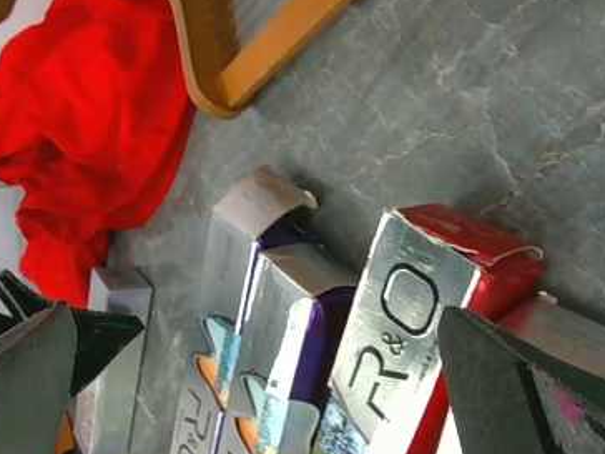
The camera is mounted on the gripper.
How far is it from the table at x=600, y=49 over to the silver-and-red box at x=401, y=315? Use mm.
=> 114 mm
Tell me the distance from the camera to pixel x=5, y=148. Use mm.
=> 538 mm
Need to know how much deeper pixel x=172, y=326 is than the silver-and-red box at x=401, y=315. Use mm.
=> 245 mm
Is the table at x=600, y=49 at a shallower depth than pixel x=421, y=75? (yes/no)
=> Yes
From the camera's viewpoint, is pixel x=501, y=321 closer in than pixel x=216, y=375? (yes/no)
=> Yes
Pixel x=137, y=40 vs pixel x=359, y=443: how much deeper into the scene is the first? Use mm.
=> 196 mm
Using depth, how far is pixel x=359, y=443 from pixel x=501, y=321? Use mm.
=> 79 mm
